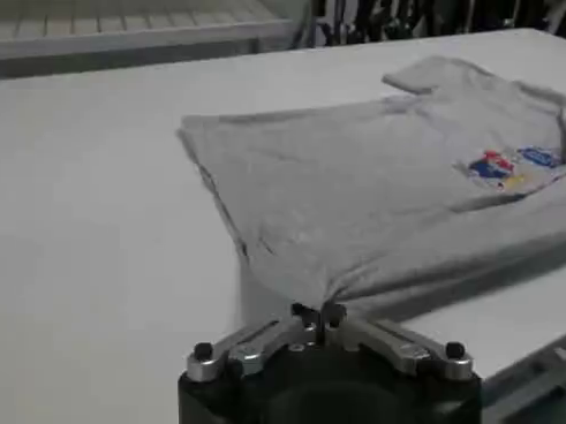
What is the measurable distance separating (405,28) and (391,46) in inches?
29.84

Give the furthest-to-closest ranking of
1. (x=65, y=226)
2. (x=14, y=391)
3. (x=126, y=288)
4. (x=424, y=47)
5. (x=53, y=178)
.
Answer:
(x=424, y=47) → (x=53, y=178) → (x=65, y=226) → (x=126, y=288) → (x=14, y=391)

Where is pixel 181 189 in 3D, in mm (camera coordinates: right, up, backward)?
(-99, 22, -376)

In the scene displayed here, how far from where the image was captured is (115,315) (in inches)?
10.50

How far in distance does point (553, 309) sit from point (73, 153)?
1.559 ft

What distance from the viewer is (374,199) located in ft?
1.21

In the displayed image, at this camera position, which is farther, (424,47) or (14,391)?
(424,47)

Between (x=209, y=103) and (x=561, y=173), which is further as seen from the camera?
(x=209, y=103)

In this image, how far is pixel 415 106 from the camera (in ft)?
1.74

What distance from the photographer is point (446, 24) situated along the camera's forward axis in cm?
150.6

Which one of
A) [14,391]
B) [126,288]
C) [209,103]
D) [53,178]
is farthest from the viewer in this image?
[209,103]

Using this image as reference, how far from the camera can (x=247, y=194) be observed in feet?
1.21

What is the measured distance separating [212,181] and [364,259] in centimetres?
17.4

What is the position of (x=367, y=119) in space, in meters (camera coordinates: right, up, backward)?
(0.111, 0.122, -0.499)

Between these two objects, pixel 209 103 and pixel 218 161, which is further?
pixel 209 103

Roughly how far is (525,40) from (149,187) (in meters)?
0.87

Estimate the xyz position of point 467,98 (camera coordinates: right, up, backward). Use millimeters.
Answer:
(278, 171, -564)

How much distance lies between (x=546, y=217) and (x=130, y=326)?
1.161 feet

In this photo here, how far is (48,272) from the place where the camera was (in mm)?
293

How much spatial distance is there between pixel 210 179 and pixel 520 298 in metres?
0.29

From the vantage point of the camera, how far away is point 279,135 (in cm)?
46.0

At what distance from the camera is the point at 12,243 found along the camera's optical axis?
31.4cm

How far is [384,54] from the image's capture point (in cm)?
69.9
